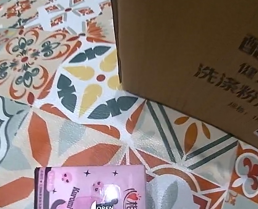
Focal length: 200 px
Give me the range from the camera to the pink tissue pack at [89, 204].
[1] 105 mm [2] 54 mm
1
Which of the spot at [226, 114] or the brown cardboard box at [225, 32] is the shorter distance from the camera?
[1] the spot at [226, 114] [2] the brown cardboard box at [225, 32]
2
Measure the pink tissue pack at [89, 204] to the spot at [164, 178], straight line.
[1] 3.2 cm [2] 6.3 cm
2
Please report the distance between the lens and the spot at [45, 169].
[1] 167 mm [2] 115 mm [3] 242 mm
2
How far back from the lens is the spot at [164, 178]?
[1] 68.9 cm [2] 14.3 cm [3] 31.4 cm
2
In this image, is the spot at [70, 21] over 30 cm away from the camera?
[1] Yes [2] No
2
